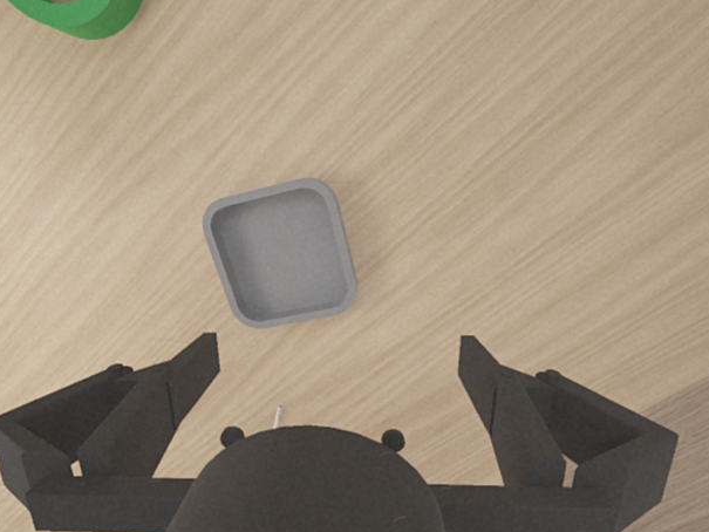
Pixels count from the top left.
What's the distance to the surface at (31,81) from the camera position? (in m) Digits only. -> 0.260
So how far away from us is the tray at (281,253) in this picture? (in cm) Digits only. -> 28.5
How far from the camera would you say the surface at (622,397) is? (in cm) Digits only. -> 30.6
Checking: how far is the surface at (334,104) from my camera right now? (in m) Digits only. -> 0.251
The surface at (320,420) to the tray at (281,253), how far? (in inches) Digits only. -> 7.0
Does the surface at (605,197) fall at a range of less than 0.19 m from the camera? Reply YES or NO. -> NO
